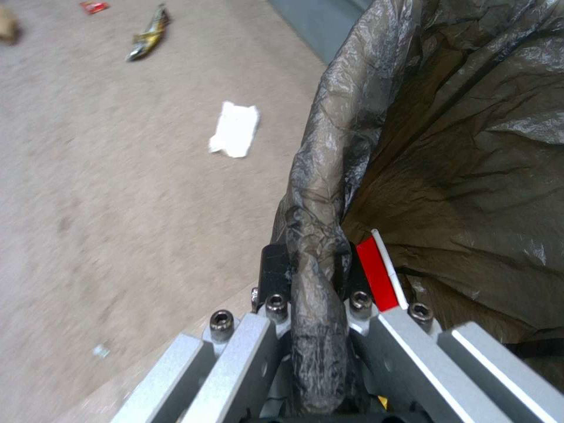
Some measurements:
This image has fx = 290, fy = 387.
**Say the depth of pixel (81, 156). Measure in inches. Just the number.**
25.6

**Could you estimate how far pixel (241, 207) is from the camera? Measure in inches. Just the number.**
23.0

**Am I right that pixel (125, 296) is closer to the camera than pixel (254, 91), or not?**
yep

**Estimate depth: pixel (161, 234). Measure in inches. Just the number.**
21.9

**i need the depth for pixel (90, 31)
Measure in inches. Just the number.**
34.5

